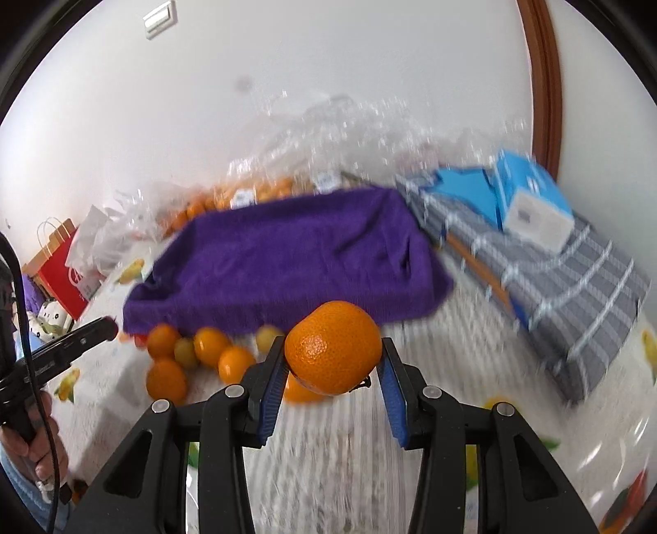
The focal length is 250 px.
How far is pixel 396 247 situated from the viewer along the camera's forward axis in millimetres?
249

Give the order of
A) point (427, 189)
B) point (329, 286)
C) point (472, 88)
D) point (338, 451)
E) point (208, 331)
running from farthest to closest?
point (472, 88)
point (427, 189)
point (329, 286)
point (208, 331)
point (338, 451)

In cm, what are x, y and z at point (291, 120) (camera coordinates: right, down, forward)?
(-8.1, -30.6, 41.3)

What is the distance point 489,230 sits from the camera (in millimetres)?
217

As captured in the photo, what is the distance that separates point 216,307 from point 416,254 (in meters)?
0.185

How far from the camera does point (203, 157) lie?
466 mm

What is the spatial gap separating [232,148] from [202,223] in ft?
0.667

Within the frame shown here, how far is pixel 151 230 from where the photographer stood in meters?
0.379

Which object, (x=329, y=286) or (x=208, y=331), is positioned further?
(x=329, y=286)

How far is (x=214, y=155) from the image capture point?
0.463m

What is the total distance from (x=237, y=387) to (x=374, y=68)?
1.710ft

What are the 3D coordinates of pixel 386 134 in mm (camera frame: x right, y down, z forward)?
(97, -264, 401)

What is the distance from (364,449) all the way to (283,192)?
390mm

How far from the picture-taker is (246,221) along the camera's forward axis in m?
0.366

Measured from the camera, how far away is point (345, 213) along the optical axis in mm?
337

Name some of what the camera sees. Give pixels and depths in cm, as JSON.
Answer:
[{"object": "orange", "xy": [334, 347], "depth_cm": 9.4}]

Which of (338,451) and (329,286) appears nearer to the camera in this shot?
(338,451)

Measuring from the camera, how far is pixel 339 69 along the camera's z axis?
0.352 m
